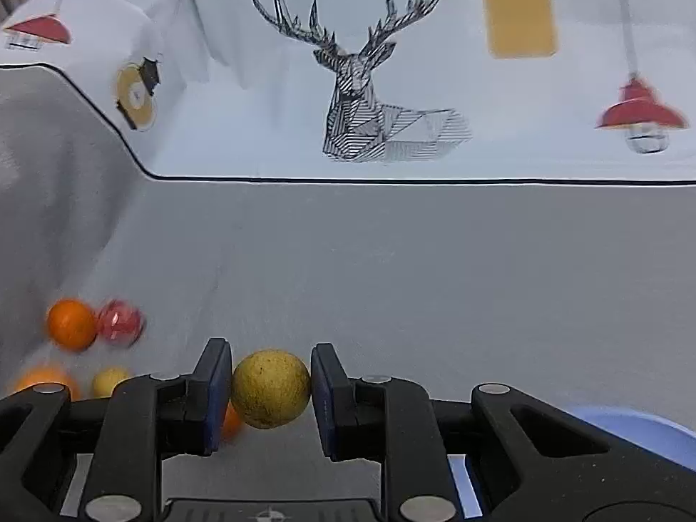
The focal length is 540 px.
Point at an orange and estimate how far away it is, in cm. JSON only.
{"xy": [72, 326], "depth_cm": 35.4}
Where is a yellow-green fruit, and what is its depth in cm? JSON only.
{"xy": [270, 391], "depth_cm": 12.2}
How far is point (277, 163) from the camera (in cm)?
45.7
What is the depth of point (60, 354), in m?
0.369
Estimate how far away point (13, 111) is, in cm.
36.5
